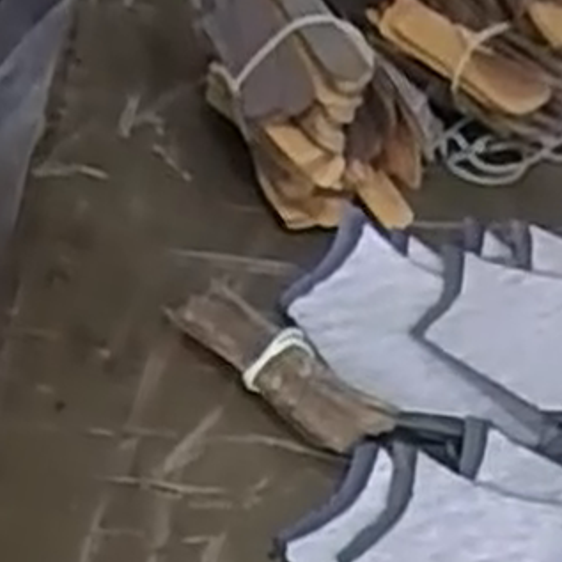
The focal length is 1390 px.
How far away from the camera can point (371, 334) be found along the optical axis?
1.733 ft

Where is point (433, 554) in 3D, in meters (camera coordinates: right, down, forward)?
(0.049, 0.087, 0.442)

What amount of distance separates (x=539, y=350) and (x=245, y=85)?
173 millimetres

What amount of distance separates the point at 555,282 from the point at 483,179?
0.096m

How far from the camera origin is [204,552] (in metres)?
0.452

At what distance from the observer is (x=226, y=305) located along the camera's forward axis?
1.710ft

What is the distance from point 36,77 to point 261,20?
0.811 ft

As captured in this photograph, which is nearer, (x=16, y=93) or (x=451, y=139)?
(x=451, y=139)

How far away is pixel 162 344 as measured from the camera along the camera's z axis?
1.718 ft

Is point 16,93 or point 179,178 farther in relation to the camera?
point 16,93

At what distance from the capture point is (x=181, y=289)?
544mm

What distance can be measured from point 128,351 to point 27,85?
0.357 metres

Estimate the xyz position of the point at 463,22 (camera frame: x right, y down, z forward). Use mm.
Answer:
(82, -116, 644)

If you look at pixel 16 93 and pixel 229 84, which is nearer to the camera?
pixel 229 84

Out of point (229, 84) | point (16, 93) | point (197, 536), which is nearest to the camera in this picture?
point (197, 536)

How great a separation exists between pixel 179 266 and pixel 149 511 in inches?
5.07

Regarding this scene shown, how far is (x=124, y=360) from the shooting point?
1.695 feet

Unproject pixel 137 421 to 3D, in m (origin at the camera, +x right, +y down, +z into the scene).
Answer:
(-0.051, 0.050, 0.494)

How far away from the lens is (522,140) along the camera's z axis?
0.613 metres

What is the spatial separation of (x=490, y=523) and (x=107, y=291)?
185 millimetres

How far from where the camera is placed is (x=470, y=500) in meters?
0.455

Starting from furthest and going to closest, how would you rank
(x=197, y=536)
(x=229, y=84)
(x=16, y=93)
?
1. (x=16, y=93)
2. (x=229, y=84)
3. (x=197, y=536)

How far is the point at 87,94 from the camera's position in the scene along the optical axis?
650mm
